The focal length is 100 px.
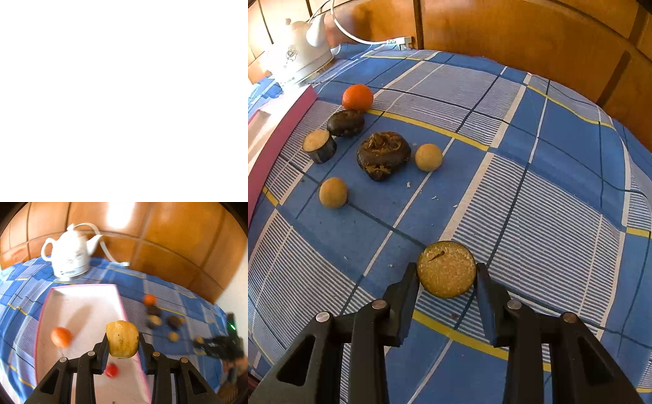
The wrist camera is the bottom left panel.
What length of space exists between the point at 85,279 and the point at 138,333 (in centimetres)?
28.9

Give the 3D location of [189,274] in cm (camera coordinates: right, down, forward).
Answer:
(38.6, -20.5, 42.8)

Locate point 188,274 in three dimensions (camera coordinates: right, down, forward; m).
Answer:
(0.376, -0.204, 0.430)

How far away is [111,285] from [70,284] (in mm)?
144

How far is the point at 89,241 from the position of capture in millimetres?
251

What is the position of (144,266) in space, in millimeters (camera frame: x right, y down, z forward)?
(109, -224, 444)

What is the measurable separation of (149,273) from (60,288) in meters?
0.424

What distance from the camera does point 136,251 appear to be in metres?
0.390

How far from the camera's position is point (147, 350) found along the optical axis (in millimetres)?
80

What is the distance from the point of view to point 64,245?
0.663ft

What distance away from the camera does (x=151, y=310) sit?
25.6cm

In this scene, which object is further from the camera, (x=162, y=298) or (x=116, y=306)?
(x=162, y=298)

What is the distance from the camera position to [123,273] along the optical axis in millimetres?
387

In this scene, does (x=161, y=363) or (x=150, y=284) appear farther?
(x=150, y=284)

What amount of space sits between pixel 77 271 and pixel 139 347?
0.312 meters

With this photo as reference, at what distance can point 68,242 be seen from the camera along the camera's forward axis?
202mm

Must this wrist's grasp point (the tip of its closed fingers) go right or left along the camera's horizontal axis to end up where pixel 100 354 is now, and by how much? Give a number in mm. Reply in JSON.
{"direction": "left", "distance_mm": 19}

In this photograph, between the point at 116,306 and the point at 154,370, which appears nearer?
the point at 154,370

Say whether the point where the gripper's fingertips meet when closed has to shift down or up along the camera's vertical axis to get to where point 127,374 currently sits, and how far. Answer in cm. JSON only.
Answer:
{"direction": "down", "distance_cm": 8.6}

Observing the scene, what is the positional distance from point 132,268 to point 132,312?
0.303 m

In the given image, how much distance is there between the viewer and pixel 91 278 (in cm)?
31.9

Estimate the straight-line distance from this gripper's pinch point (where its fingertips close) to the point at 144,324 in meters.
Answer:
0.125

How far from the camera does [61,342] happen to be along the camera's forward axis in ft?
0.432

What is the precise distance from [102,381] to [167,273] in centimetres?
53.6

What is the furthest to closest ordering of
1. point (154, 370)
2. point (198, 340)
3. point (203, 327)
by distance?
1. point (203, 327)
2. point (198, 340)
3. point (154, 370)

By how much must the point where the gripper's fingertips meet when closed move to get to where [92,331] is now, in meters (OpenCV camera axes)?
(-0.065, 0.009, 0.061)

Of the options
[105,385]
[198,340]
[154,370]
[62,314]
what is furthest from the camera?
[198,340]
